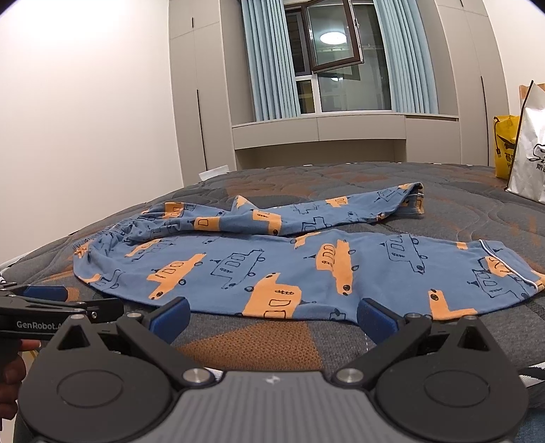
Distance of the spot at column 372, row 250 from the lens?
0.8 feet

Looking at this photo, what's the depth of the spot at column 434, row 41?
5.0 feet

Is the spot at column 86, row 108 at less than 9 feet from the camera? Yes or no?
yes

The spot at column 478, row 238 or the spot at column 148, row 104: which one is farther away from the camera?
the spot at column 148, row 104

